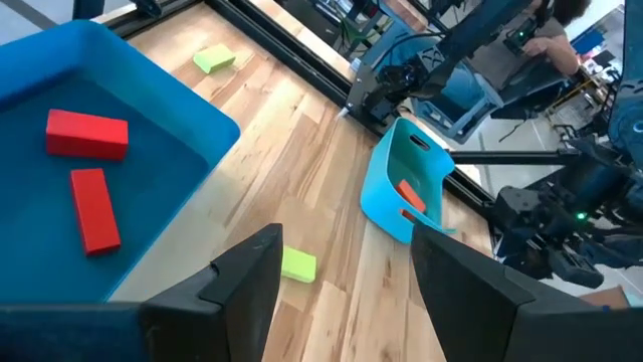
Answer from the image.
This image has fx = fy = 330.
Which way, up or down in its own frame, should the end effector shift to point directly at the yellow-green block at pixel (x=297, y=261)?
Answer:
Down.
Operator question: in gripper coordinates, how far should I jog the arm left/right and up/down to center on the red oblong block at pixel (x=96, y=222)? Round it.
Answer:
Left: 20 cm / down: 7 cm.
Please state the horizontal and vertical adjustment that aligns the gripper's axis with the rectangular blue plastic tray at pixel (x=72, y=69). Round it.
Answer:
Left: 27 cm / up: 5 cm.
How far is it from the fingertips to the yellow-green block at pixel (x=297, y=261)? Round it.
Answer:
27 cm.
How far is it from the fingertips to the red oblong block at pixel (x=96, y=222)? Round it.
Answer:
26 cm.
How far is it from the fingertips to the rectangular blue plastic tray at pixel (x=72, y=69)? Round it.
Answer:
38 cm.
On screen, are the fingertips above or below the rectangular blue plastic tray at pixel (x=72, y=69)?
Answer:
Below.
